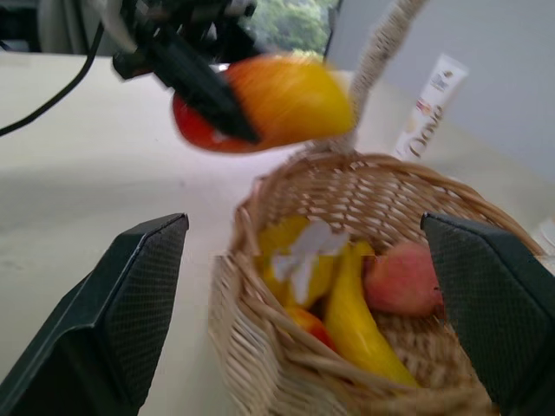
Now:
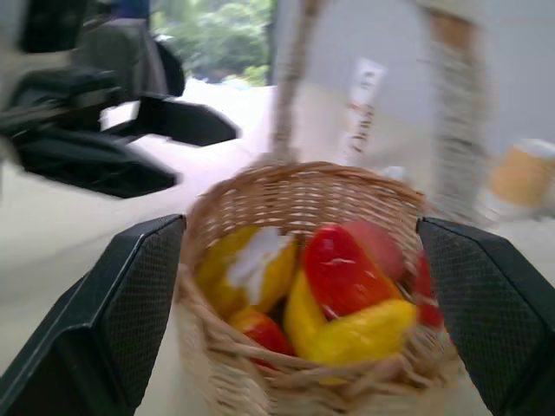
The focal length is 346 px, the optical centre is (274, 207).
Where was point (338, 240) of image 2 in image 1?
moved
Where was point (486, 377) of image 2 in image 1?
on the gripper
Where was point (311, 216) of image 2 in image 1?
[357, 211]
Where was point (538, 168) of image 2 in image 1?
out of view
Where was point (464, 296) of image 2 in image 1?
on the gripper
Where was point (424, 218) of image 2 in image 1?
on the gripper
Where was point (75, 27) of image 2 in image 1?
out of view
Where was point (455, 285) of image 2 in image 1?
on the gripper
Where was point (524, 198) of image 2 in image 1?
out of view
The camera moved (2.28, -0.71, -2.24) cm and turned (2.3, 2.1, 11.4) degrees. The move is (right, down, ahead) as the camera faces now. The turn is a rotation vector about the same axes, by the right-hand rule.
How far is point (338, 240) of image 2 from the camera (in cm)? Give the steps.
In image 1: it moved, so can't triangulate
Estimated depth ≈ 24.3 cm
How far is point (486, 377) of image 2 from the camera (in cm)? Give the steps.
In image 1: it moves with the camera, so can't triangulate
Estimated depth ≈ 7.0 cm
